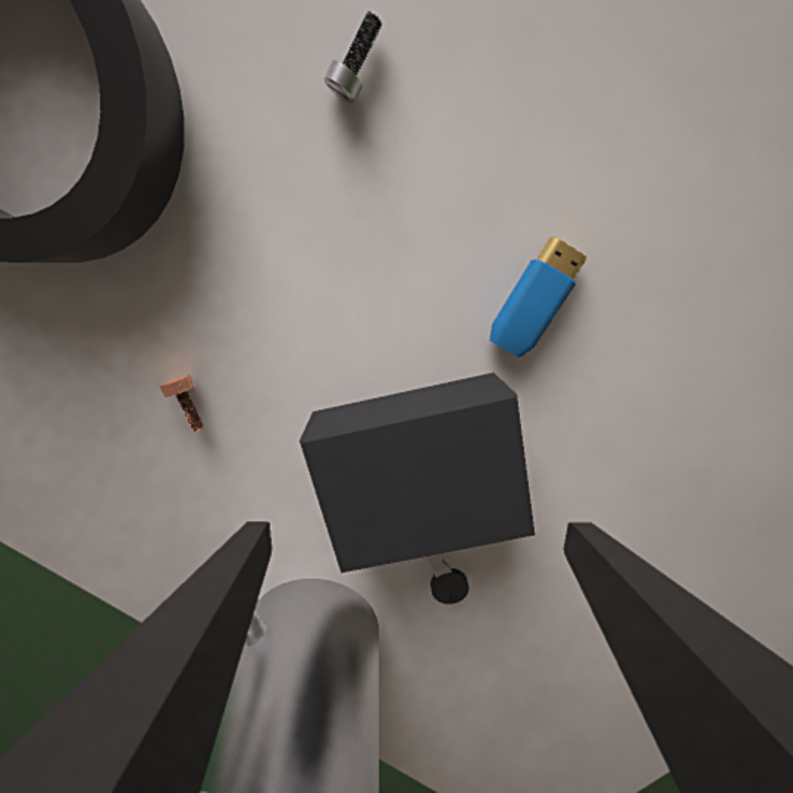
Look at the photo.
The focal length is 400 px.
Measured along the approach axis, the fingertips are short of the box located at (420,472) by forty millimetres.
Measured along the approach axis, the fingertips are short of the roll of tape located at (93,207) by forty-nine millimetres.
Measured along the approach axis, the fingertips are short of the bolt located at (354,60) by sixty-six millimetres.
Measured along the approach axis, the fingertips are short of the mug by thirteen millimetres.
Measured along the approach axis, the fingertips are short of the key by sixty-six millimetres.
